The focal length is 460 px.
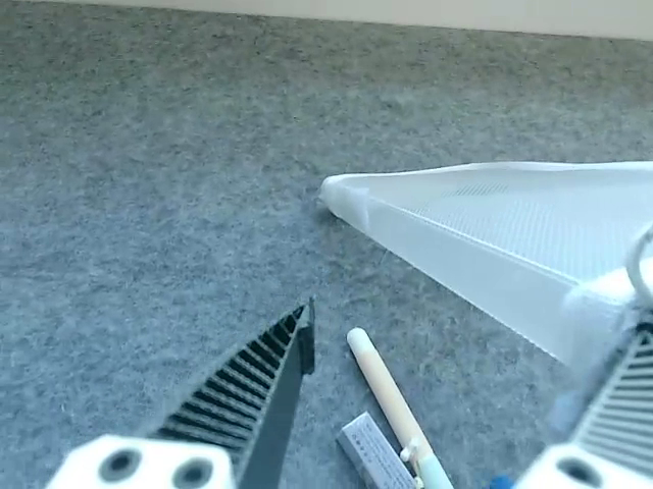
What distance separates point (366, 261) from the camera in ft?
0.93

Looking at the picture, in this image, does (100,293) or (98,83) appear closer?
(100,293)

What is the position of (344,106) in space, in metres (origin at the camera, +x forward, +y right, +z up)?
(0.373, 0.014, 0.112)

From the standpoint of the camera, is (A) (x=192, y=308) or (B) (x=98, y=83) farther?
(B) (x=98, y=83)

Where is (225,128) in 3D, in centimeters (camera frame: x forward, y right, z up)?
(34.6, -7.5, 8.7)

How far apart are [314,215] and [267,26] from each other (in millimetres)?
233

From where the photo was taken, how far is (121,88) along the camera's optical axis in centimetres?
36.5

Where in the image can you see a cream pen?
(388, 398)

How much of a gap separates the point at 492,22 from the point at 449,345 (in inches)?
14.11

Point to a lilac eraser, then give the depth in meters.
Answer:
(372, 456), 0.203 meters

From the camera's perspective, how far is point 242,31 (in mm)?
428

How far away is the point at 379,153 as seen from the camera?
0.34m

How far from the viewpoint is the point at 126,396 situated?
0.23m

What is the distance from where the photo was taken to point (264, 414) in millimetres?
91

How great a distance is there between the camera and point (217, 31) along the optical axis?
42.5 centimetres

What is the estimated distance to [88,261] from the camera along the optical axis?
0.27 meters

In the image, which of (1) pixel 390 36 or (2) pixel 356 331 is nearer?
(2) pixel 356 331

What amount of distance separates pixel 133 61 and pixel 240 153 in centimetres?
14.3

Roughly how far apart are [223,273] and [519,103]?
0.953 ft
